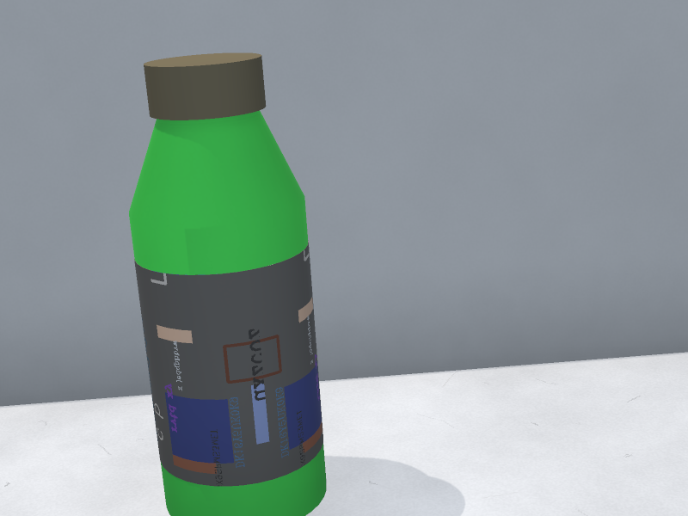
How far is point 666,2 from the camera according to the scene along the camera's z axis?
0.346 meters

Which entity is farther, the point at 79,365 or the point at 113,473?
the point at 79,365

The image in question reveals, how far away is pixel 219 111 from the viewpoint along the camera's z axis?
0.248m

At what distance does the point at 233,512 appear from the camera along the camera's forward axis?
0.887ft

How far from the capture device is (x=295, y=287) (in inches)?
10.37

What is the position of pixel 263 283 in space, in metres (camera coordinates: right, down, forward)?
(-0.020, 0.006, 0.255)

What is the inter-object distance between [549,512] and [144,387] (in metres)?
0.166

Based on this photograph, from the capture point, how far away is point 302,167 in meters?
0.356

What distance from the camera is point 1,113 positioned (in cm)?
34.5

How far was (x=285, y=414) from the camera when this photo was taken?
268 millimetres

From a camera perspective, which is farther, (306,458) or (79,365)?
(79,365)

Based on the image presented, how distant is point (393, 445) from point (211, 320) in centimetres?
8.9

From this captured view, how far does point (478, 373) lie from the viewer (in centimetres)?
36.5

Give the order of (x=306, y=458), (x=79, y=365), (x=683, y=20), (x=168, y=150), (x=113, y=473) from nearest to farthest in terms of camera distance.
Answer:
(x=168, y=150) < (x=306, y=458) < (x=113, y=473) < (x=683, y=20) < (x=79, y=365)

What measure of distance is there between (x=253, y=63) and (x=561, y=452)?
0.486 ft

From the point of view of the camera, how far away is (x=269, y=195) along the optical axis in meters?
0.254

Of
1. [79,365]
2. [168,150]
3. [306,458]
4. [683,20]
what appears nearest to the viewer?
[168,150]

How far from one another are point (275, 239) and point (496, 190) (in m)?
0.130

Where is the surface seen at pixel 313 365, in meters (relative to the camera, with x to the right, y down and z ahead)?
(-0.008, 0.029, 0.276)

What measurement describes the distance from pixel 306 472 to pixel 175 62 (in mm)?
115

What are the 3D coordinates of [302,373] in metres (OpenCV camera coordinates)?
(-0.011, 0.031, 0.270)

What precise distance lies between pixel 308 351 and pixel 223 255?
40 millimetres

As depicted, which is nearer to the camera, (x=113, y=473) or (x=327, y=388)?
(x=113, y=473)
